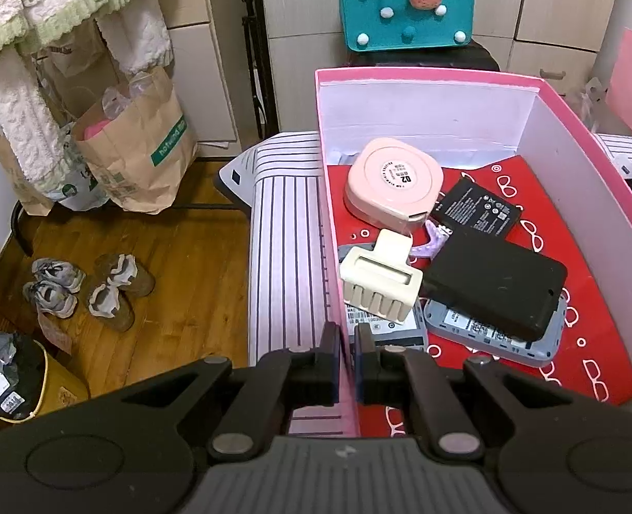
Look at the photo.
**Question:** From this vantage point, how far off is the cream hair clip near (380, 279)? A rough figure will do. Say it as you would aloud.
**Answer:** two hundred thirty-four millimetres

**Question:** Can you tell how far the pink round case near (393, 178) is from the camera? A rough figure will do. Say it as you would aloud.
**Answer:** two hundred ninety-five millimetres

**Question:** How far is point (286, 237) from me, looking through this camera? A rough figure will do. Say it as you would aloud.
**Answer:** three hundred eleven millimetres

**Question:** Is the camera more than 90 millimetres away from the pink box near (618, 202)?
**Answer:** yes

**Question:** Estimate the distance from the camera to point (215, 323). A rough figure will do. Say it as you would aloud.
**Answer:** one thousand eleven millimetres

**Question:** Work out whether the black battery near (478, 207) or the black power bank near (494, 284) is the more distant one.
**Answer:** the black battery

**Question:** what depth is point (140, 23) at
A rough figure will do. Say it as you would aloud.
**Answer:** eight hundred thirty-seven millimetres

